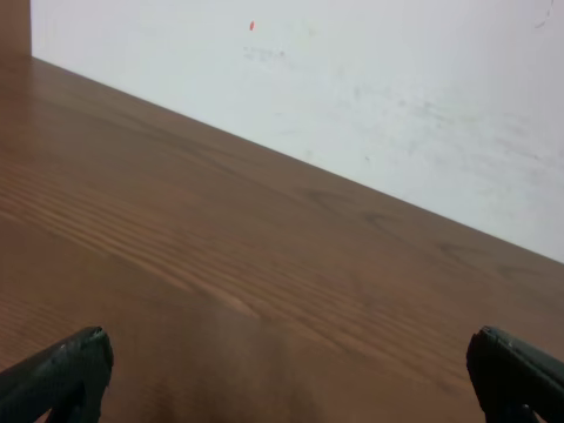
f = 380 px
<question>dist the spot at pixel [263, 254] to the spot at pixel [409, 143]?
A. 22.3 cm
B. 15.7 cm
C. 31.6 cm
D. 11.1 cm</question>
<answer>C.</answer>
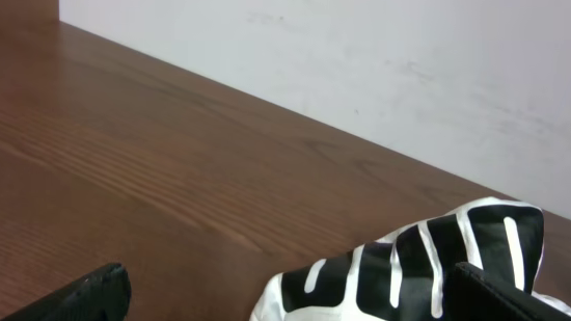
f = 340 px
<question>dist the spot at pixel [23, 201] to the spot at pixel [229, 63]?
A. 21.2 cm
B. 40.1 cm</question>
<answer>B.</answer>
